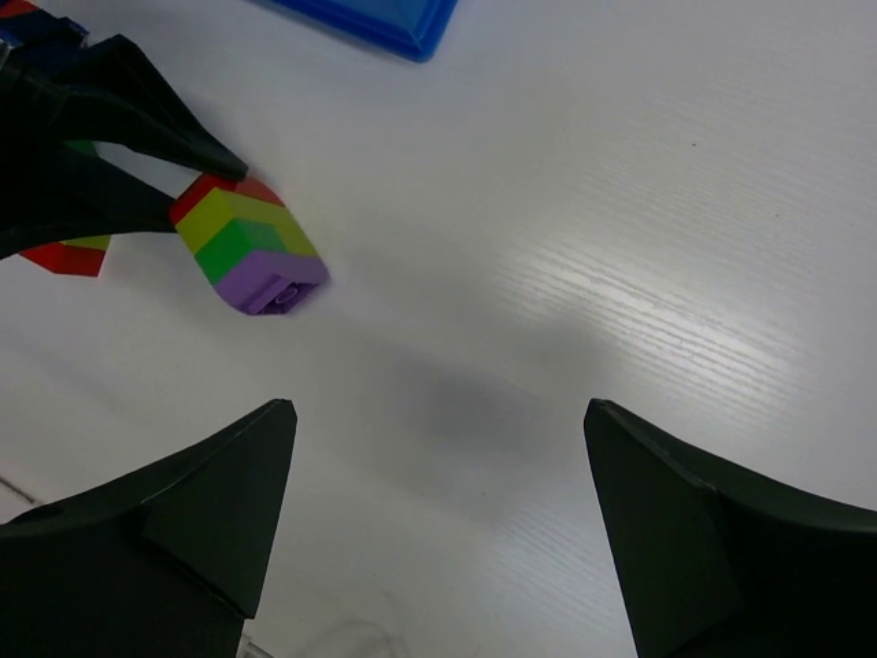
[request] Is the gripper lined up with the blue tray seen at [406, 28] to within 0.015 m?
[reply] no
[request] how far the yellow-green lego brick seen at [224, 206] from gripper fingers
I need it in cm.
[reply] Around 18.3 cm, I'd say.
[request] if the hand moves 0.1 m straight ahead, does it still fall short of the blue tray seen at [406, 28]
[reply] yes
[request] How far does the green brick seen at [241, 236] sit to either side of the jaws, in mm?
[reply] That's 98 mm to the left.
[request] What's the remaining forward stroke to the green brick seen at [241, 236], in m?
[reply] 0.131 m from the fingertips.
